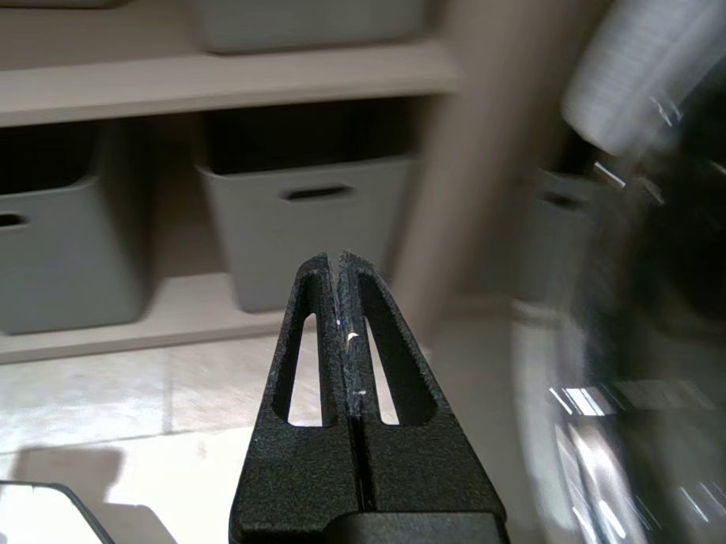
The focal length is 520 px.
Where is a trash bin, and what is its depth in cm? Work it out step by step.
Position in the image: (275, 194)
Opposite edges: (212, 213), (403, 196)
Size in the image = sqrt((403 - 212)**2 + (213 - 196)**2) = 192 px
Actual size ~ 22.5 cm
Distance = focal length * actual size / size in the image = 520 * 22.5 / 192 = 60.9 cm
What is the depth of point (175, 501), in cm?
66.6
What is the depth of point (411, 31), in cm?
49.3
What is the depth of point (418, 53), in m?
0.496
